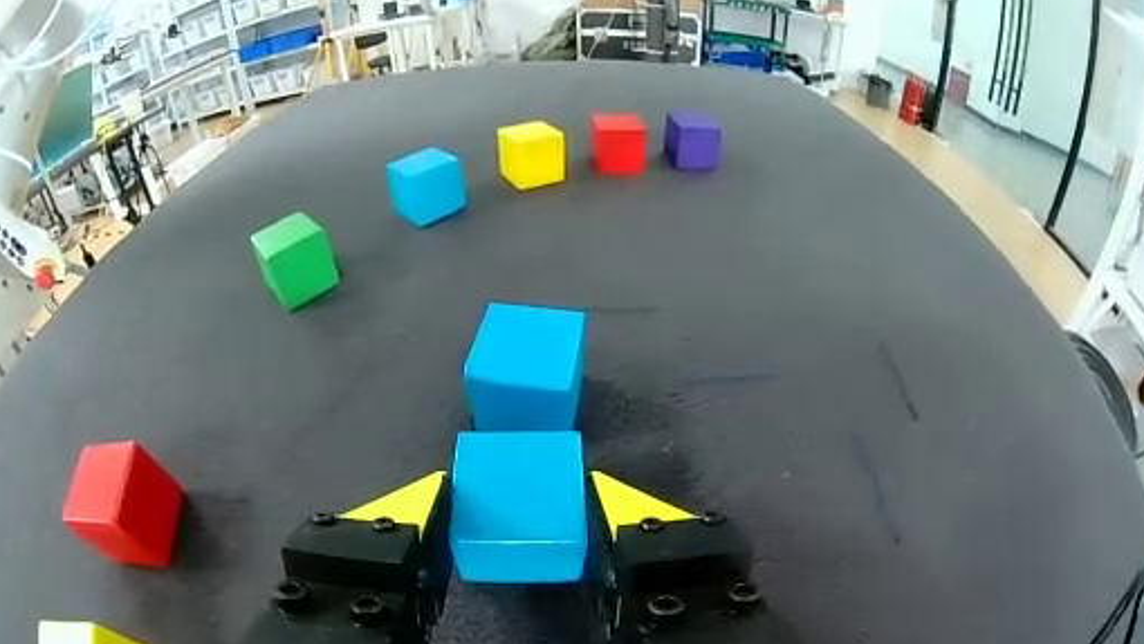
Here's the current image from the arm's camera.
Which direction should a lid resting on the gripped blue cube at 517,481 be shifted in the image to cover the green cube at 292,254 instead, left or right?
left
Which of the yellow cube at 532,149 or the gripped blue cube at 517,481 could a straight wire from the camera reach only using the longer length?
the yellow cube
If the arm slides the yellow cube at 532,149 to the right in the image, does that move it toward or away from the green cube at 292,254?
away from
